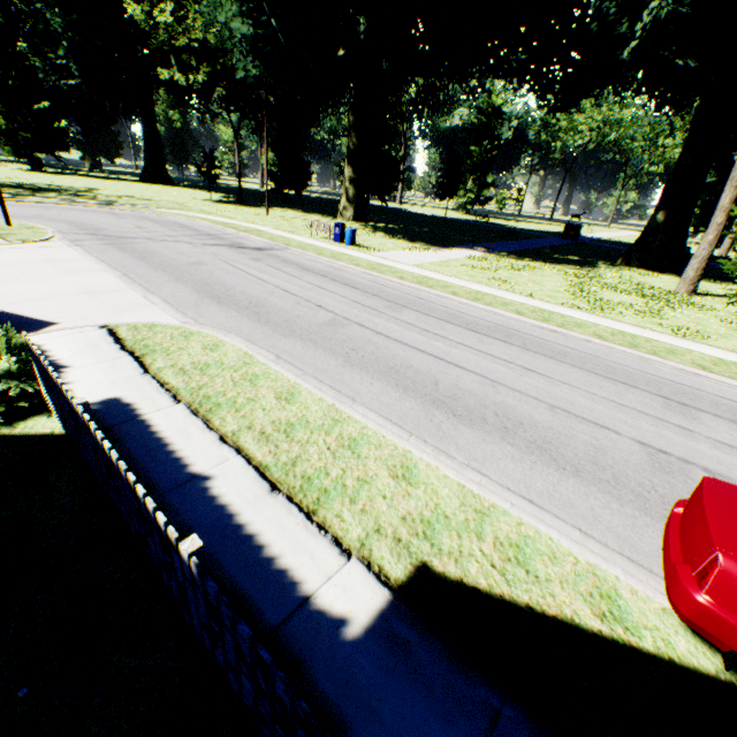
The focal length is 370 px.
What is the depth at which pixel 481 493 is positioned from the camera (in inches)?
201

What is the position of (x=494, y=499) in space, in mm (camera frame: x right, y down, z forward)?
(1723, 1786, 5035)

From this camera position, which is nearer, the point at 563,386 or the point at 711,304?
the point at 563,386

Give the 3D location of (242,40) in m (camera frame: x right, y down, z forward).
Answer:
(-8.65, -22.48, 25.28)

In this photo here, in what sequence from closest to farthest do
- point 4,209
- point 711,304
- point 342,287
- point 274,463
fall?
point 274,463, point 342,287, point 4,209, point 711,304

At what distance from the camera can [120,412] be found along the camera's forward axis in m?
5.84

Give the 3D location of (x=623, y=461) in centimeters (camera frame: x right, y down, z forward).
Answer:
(435, 158, 629)

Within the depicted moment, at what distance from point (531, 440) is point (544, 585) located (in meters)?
2.95

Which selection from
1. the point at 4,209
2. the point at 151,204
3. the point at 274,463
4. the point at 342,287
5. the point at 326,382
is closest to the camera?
the point at 274,463

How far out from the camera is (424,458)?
5.62 meters

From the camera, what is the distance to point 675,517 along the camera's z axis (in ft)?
14.3

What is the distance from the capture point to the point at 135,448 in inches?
203

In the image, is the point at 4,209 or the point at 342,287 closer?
the point at 342,287

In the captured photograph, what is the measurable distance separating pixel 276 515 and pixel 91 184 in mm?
52510

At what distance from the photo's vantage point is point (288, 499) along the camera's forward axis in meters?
4.66

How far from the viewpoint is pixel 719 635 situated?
3.24 meters

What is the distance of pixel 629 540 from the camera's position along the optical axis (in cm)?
480

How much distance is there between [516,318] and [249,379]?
32.0ft

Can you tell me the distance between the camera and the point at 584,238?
159ft

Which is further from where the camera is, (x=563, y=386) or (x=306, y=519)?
(x=563, y=386)

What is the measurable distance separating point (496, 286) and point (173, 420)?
15522mm

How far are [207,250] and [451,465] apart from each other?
16396mm

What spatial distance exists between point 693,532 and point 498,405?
393cm
